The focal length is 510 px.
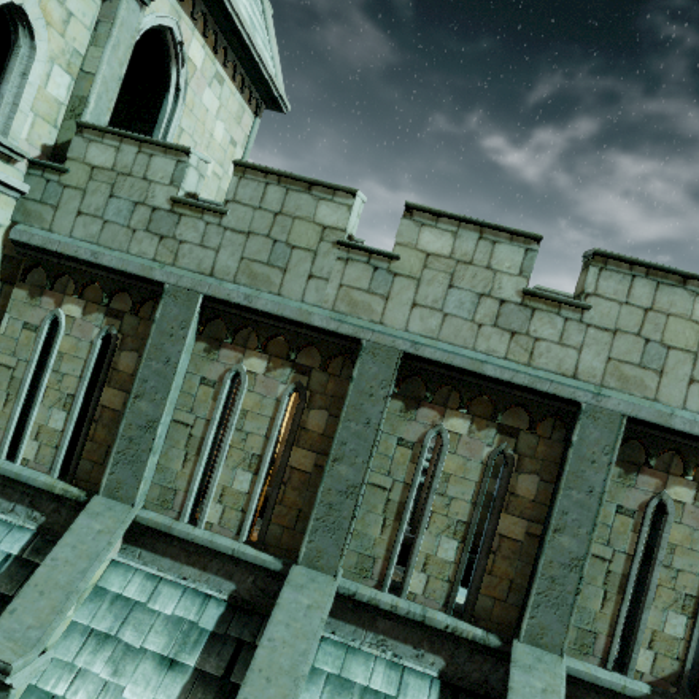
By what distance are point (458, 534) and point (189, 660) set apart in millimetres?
4006

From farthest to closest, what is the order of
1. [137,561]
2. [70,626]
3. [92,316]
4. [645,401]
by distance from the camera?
[92,316]
[137,561]
[70,626]
[645,401]

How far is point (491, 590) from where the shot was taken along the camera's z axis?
23.3 feet

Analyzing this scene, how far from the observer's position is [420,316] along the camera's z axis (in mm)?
7365

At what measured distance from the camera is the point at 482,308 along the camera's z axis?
7218mm

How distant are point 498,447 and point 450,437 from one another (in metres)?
0.69

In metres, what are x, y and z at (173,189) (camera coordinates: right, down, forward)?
(-2.74, -2.53, 8.21)

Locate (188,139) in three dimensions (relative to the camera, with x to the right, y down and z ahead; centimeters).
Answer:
(-384, -508, 1249)

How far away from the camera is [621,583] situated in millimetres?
6813

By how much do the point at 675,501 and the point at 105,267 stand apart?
9.14 metres

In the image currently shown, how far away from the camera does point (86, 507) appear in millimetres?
7840

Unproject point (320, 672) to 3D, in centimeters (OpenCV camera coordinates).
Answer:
(-38, 438, 699)

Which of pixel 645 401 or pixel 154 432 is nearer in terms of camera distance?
pixel 645 401

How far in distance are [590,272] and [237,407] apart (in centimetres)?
557

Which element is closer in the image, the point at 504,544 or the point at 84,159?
the point at 504,544

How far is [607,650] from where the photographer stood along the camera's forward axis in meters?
6.78

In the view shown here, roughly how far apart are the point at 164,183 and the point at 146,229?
78cm

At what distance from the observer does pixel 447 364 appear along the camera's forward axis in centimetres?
724

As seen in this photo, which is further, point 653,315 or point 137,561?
point 137,561

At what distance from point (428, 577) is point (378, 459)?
1.80 metres

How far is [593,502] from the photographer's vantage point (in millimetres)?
6727

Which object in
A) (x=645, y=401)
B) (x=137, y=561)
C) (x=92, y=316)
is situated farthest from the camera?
(x=92, y=316)

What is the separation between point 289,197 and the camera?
7.85 metres
